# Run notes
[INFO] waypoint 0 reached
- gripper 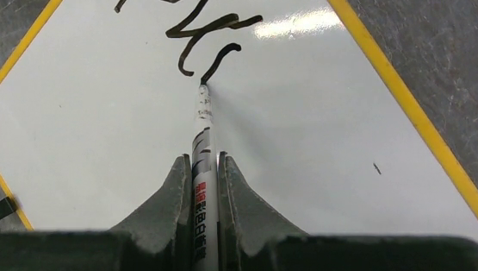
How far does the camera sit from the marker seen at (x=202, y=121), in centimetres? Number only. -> 16.2
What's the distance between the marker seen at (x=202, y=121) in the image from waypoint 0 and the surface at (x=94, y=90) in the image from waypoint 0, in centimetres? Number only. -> 9.1
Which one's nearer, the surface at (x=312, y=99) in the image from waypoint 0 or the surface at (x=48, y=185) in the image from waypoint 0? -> surface at (x=312, y=99) in the image from waypoint 0
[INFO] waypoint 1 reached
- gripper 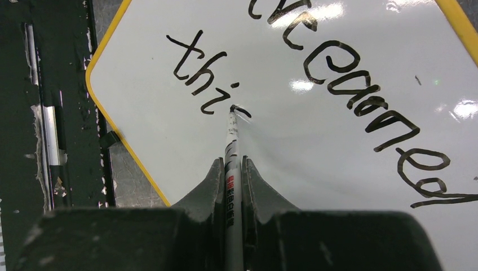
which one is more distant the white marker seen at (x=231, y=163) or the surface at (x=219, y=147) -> surface at (x=219, y=147)
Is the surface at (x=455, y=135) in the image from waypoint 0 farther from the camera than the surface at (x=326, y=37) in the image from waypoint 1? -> yes
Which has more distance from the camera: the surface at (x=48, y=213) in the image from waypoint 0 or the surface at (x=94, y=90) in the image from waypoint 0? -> surface at (x=48, y=213) in the image from waypoint 0
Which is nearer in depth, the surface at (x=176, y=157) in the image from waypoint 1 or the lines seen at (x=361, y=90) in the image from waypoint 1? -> lines seen at (x=361, y=90) in the image from waypoint 1
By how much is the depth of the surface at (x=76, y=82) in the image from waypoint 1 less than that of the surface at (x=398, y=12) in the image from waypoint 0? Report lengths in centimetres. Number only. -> 10.2
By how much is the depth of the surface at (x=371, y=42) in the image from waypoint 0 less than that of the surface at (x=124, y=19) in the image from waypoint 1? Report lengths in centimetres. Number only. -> 5.2
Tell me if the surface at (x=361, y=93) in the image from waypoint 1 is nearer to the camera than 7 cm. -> no
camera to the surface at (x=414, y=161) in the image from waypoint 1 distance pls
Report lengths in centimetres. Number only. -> 14.4
